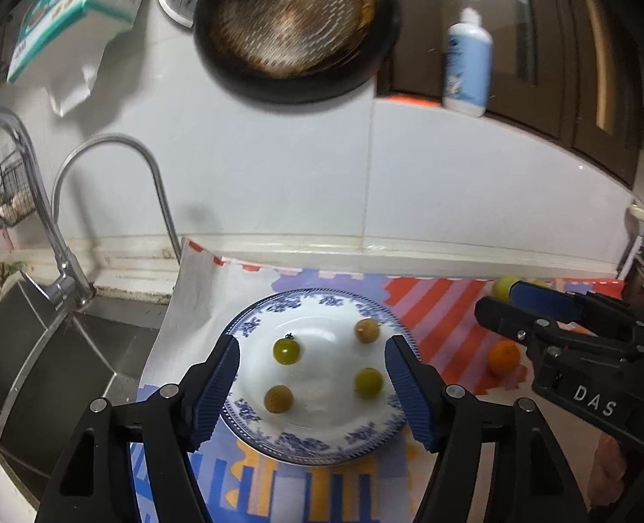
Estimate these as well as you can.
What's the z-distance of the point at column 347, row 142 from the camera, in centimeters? Roughly 28.9 centimeters from the viewpoint.
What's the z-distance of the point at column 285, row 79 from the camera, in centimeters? Roughly 22.1 centimeters from the viewpoint.
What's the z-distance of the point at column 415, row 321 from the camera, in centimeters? Roughly 31.4 centimeters from the viewpoint.
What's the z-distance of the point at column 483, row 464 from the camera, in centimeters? Roughly 15.7 centimeters from the viewpoint.
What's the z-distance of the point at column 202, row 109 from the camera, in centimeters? Roughly 26.3 centimeters from the viewpoint.
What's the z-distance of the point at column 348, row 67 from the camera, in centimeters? Roughly 21.3 centimeters from the viewpoint.
